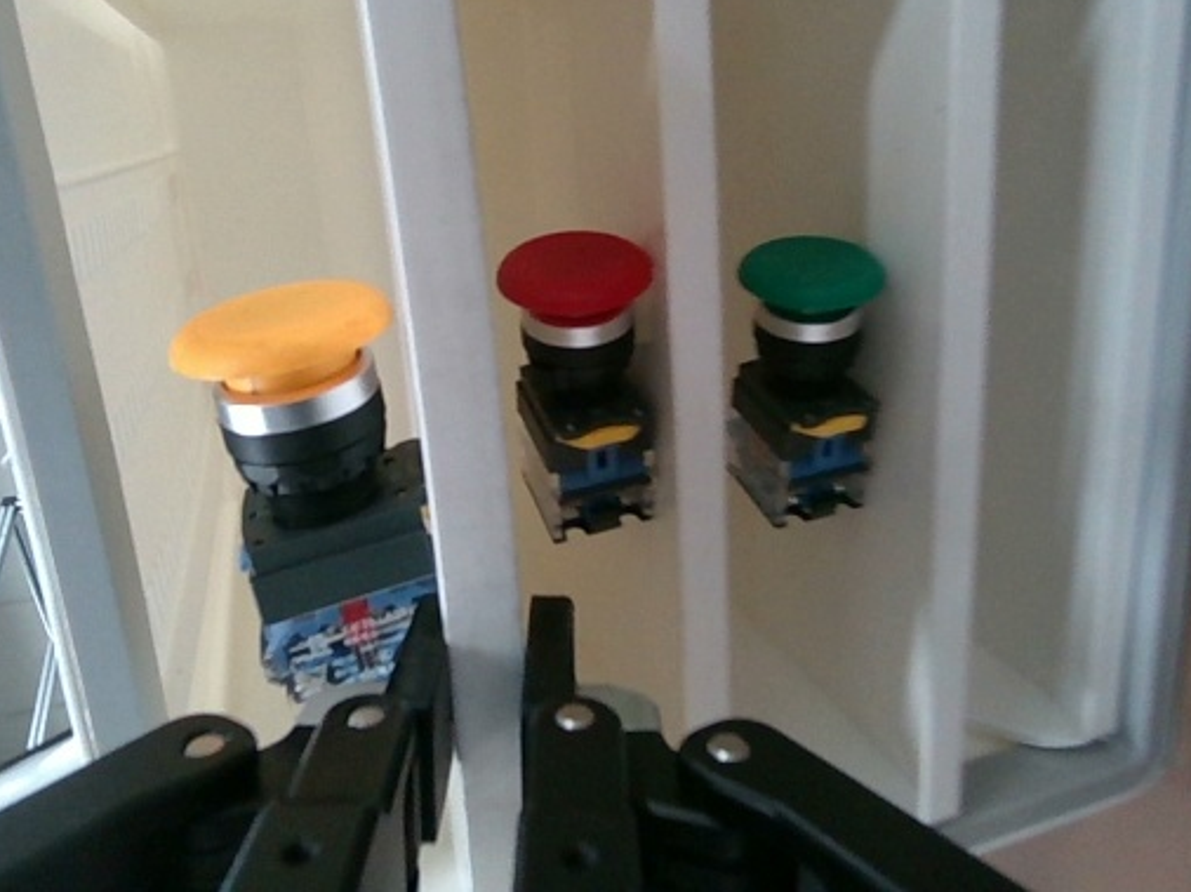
(1) In 'from the camera, the orange-yellow button at 285,340 is on the ___ of the red-capped button at 577,278', which option is correct, left or right? Return JSON.
Solution: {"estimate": "left"}
(2) Looking from the camera, where would a wedge on the red-capped button at 577,278 stop it from drifting sideways into the orange-yellow button at 285,340, left or right? Return JSON.
Solution: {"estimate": "left"}
